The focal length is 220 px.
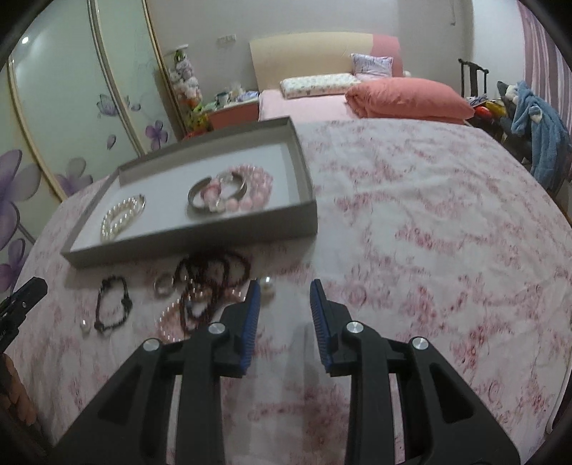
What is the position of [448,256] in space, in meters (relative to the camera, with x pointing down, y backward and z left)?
(0.018, -0.141, -0.132)

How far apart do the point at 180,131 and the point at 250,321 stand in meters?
2.41

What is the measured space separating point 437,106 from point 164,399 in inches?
52.89

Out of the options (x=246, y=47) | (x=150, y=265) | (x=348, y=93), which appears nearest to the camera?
(x=150, y=265)

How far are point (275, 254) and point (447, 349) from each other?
146 millimetres

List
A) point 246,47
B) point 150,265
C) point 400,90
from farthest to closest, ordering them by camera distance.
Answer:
point 246,47
point 400,90
point 150,265

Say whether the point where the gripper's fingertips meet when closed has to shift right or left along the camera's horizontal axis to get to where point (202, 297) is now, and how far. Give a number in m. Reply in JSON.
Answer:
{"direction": "left", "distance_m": 0.062}

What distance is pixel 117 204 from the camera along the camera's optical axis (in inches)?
10.00

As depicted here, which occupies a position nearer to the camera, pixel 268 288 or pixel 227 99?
pixel 268 288

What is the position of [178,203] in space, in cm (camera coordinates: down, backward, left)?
(-3.6, -24.2, 12.8)

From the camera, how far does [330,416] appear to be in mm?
88

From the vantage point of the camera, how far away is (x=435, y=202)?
0.595 ft

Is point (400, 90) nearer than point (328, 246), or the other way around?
point (328, 246)

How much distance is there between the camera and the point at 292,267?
16.1cm

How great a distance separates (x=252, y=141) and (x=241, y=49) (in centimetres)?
201.0

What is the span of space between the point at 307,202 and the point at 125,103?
1.71m

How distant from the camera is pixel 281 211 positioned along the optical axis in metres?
0.15

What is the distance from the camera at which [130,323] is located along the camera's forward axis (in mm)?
142

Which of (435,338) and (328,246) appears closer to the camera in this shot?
(435,338)

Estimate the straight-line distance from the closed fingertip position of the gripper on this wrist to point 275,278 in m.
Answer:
0.03

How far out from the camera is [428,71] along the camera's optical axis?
155.7 centimetres

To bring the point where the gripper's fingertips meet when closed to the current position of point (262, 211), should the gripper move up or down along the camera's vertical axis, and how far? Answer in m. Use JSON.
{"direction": "up", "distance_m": 0.052}

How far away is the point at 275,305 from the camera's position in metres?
0.14

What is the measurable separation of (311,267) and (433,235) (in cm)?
11.0

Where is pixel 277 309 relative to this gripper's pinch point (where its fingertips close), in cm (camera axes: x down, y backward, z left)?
(1.4, -1.1, 0.6)

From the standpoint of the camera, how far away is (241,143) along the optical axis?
1.005 ft

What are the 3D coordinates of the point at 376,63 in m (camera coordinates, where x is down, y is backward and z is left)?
(-1.592, -1.470, -0.861)
